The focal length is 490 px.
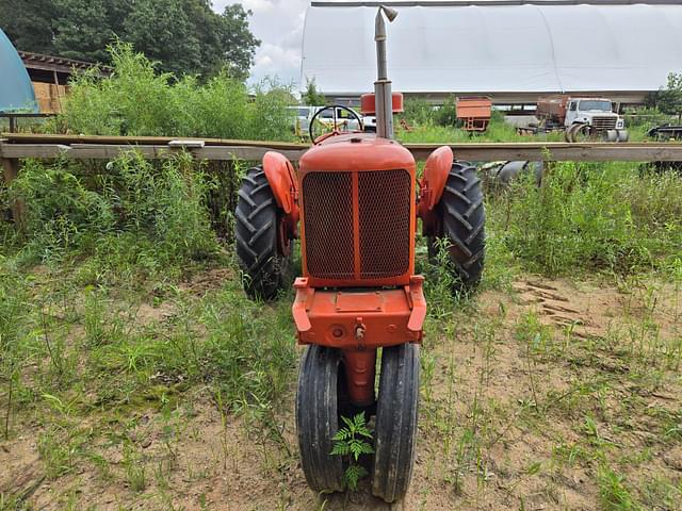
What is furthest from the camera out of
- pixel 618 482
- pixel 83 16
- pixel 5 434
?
pixel 83 16

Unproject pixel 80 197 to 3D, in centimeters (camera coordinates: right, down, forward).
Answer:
(-257, -57, 479)

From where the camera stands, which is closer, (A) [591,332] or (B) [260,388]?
(B) [260,388]

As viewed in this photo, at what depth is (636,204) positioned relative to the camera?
5383 millimetres

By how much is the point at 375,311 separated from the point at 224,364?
53.2 inches

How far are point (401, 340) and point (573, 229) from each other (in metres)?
3.49

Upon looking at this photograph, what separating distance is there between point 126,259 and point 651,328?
4252 mm

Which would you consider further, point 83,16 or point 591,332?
point 83,16

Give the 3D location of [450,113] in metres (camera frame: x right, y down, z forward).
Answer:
(5.28, -6.88, 23.47)

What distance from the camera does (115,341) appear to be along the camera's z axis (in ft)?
10.5

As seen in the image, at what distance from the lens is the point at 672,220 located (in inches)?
204

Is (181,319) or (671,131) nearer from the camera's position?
(181,319)

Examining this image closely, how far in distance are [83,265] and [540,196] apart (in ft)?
14.5

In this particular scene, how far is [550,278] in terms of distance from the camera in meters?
4.43

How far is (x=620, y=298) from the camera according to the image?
155 inches

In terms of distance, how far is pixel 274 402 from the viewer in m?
2.66

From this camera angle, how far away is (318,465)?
193 cm

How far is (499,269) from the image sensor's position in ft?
13.9

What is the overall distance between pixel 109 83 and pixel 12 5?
109 ft

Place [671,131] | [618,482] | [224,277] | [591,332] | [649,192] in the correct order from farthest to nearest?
1. [671,131]
2. [649,192]
3. [224,277]
4. [591,332]
5. [618,482]

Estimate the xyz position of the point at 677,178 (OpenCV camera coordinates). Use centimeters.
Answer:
(394, -91, 570)

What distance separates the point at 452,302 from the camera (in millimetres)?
3645

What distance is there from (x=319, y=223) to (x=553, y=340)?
205cm
